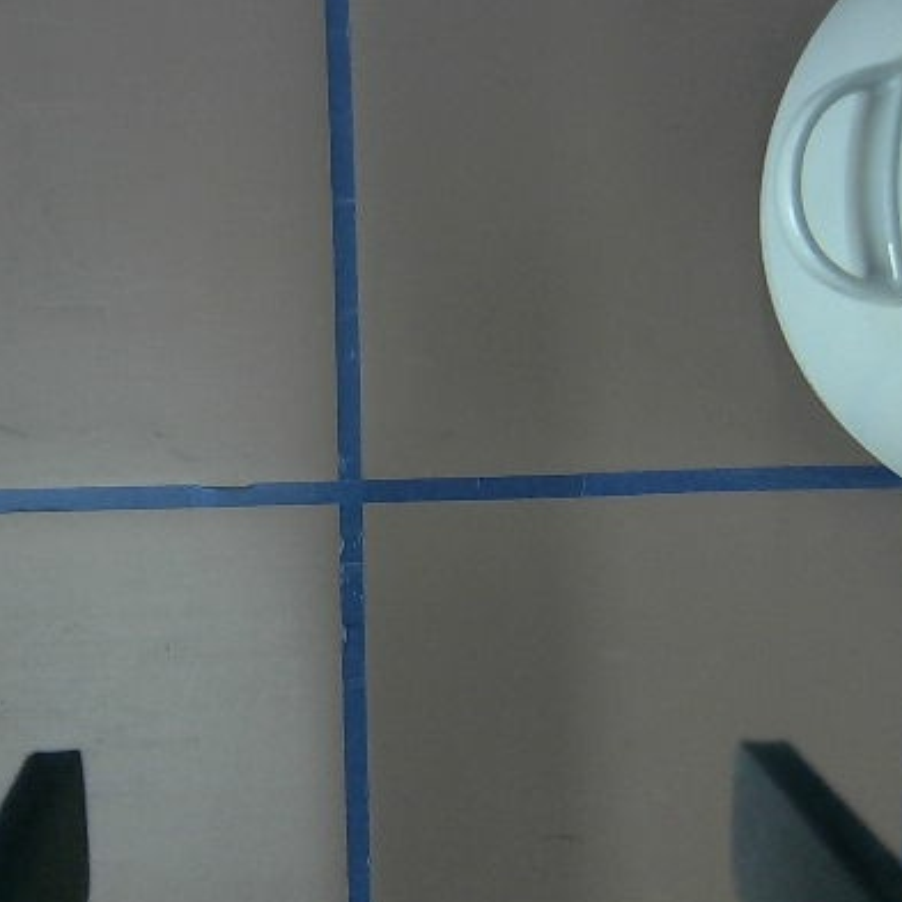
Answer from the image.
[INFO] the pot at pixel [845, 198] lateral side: right
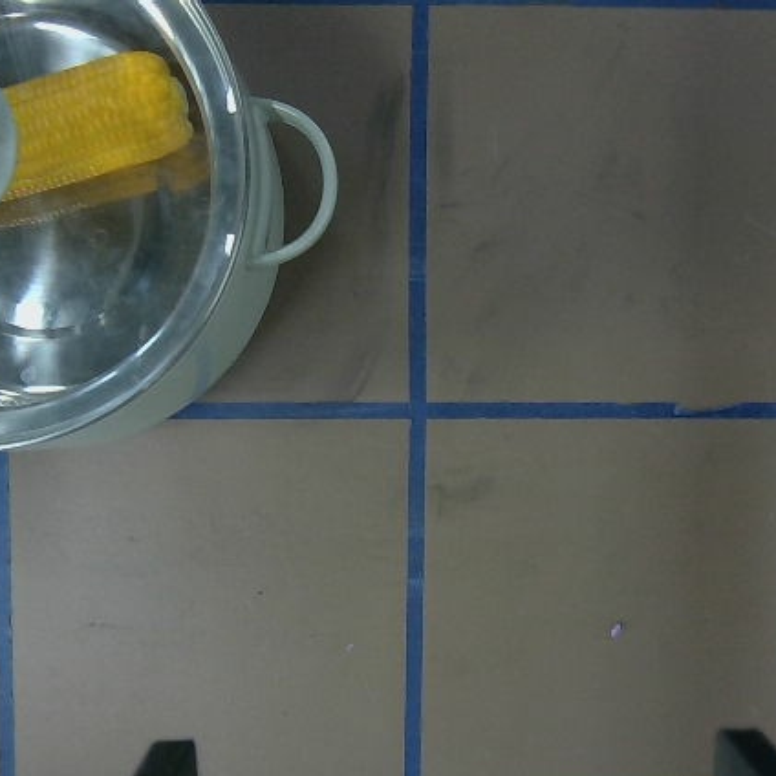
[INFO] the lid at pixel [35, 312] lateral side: left
